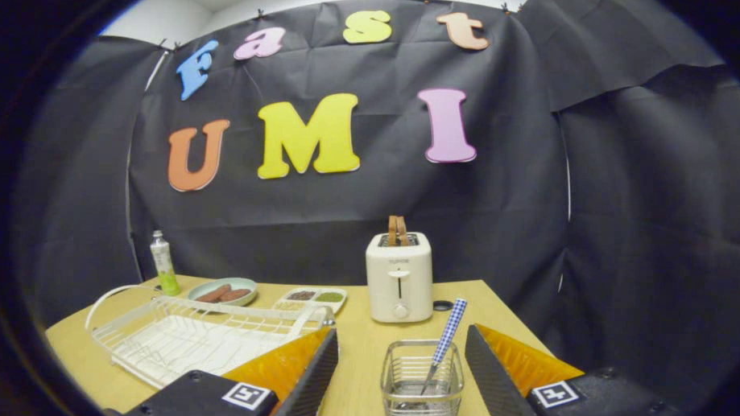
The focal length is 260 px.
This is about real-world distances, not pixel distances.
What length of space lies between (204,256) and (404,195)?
0.78m

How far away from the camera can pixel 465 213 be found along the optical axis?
30.49 inches

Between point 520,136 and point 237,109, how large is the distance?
1.02 metres

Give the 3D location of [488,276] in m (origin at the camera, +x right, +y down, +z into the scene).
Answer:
(0.387, 0.255, 0.764)

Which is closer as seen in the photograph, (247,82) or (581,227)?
(581,227)

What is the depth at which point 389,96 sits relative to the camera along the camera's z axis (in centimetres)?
79.5

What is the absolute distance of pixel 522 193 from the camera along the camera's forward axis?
0.75 meters

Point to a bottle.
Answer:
(162, 261)

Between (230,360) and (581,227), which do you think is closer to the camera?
(230,360)

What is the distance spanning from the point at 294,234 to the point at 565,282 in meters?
0.96

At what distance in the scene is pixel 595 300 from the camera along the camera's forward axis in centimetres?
51.7

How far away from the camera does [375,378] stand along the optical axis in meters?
0.28

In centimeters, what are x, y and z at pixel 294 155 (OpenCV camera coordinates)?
(-24.9, -19.8, 81.0)

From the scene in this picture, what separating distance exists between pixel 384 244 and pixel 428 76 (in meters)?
0.69

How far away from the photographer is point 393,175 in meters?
0.79

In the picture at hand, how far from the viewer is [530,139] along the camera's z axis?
2.471 feet

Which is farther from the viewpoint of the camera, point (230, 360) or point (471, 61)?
point (471, 61)

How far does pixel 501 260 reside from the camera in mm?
760
